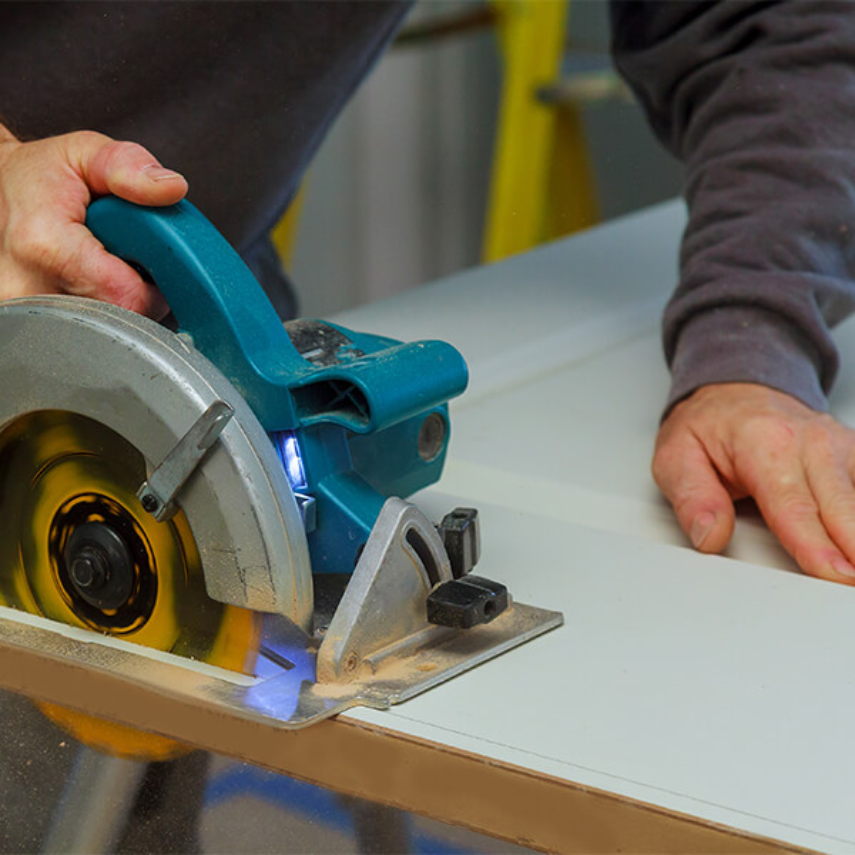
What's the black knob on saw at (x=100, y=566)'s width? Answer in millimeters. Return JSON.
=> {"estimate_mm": 44}
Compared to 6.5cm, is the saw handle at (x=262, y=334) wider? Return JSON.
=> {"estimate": false}
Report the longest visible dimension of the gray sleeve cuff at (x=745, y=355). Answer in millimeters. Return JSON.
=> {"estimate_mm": 92}
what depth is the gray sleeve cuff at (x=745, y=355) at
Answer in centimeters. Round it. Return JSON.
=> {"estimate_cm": 122}
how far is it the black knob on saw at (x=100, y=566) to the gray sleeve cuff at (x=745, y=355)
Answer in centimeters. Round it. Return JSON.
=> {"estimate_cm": 47}
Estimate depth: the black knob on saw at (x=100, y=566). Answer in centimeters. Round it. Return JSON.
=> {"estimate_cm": 94}
